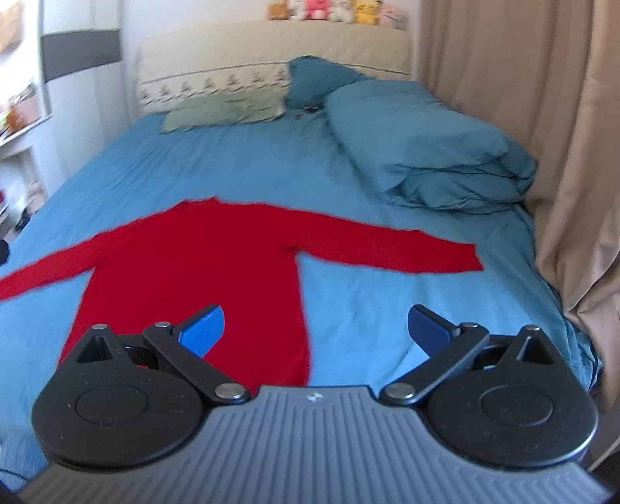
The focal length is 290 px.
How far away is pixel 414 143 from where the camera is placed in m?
0.672

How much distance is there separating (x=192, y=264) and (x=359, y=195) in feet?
1.592

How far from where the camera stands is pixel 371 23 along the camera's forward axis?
1.358 m

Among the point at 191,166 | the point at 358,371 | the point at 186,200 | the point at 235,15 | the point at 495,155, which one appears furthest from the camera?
the point at 235,15

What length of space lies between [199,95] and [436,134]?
1439 mm

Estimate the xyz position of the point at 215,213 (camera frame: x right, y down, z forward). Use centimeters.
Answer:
(-26.7, -9.5, 73.7)

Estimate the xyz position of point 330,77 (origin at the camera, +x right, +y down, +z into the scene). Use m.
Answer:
(0.085, -0.963, 1.425)

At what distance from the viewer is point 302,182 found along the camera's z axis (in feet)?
2.919

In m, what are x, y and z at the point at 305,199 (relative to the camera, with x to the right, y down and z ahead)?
(-0.028, -0.134, 0.792)

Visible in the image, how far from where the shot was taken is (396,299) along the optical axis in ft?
1.628

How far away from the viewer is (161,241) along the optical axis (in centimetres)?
64.0

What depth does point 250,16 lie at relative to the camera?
4.288 feet

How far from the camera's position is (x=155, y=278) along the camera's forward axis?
534 mm

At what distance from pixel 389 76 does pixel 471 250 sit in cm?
136.1

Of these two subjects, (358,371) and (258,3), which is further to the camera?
(258,3)

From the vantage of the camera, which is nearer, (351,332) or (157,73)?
(351,332)

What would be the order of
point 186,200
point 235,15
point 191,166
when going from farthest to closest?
point 235,15 > point 191,166 > point 186,200

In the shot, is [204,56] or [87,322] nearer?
[87,322]

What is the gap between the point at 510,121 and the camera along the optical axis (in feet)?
2.210

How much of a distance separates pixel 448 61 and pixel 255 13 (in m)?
1.185

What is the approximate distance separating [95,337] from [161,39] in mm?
2030

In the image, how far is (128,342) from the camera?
79 millimetres

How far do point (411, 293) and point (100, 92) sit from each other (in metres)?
1.890
